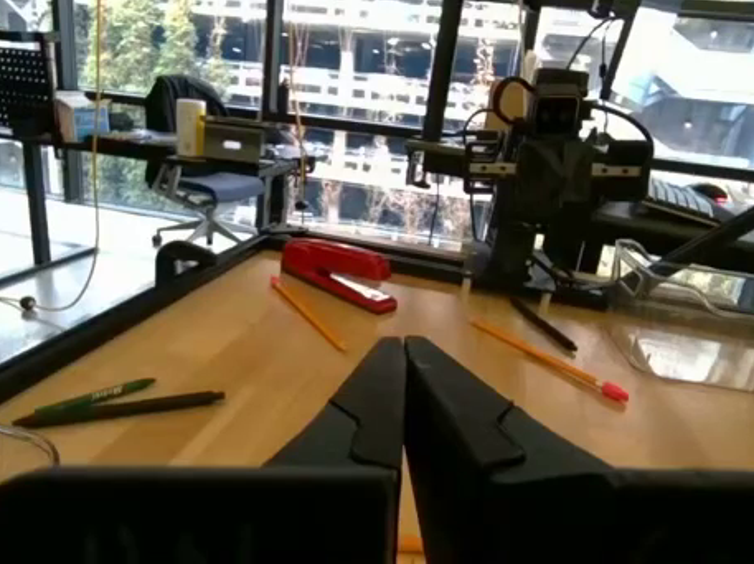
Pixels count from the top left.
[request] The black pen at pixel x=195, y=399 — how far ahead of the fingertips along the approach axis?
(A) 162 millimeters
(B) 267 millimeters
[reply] B
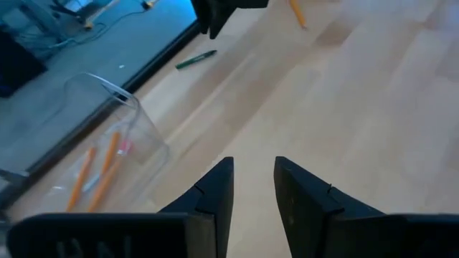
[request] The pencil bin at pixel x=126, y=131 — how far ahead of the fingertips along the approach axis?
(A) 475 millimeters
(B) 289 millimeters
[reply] B
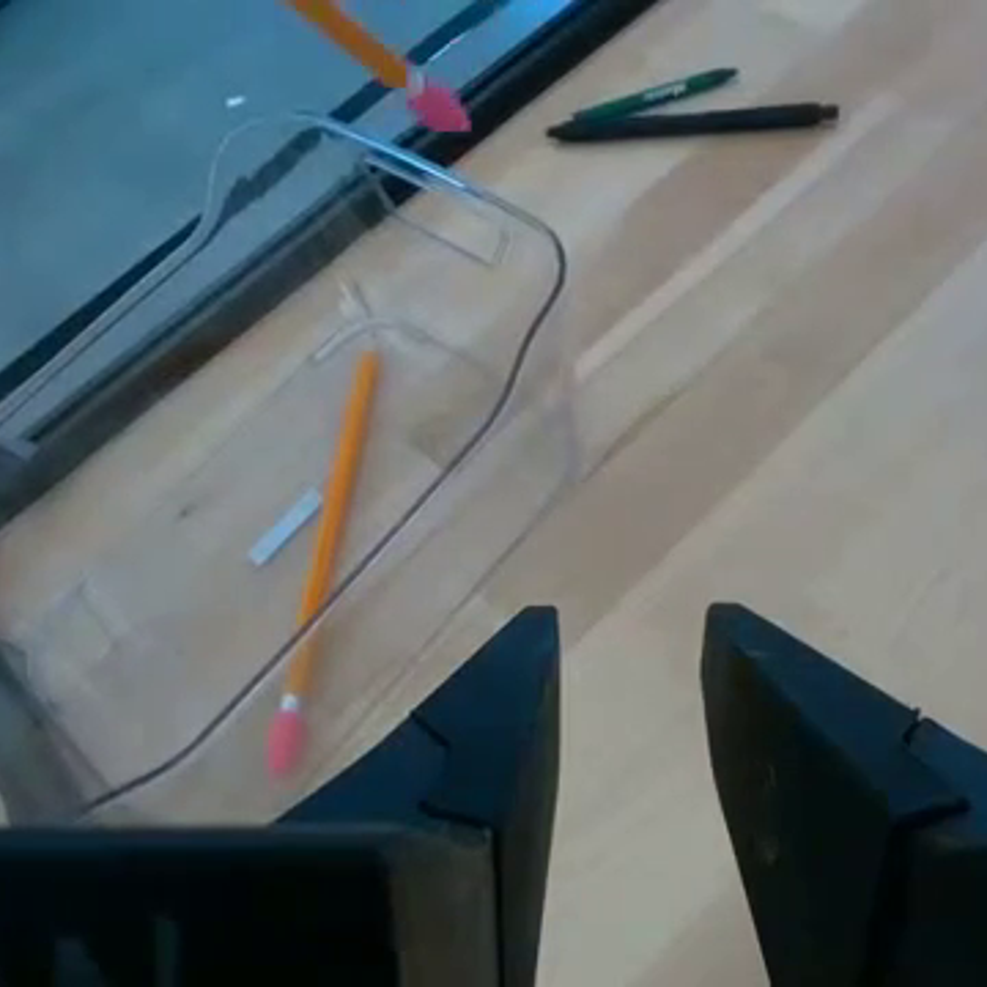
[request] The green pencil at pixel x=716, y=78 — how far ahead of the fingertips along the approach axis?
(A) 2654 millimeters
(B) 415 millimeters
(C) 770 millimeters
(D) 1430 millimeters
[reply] B
